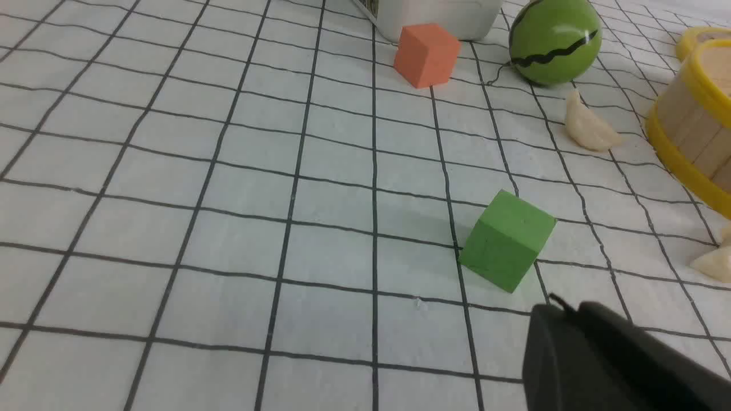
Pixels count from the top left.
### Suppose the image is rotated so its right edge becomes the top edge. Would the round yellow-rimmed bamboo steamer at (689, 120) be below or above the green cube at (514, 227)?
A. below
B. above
B

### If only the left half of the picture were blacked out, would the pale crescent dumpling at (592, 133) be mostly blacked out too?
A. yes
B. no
B

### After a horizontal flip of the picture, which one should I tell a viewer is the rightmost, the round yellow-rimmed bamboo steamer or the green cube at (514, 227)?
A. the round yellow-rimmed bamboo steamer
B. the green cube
B

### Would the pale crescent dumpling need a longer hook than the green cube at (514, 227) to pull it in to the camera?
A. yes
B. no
A

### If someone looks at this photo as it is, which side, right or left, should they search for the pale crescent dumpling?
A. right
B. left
A

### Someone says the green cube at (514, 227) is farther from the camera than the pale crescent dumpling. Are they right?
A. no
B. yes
A

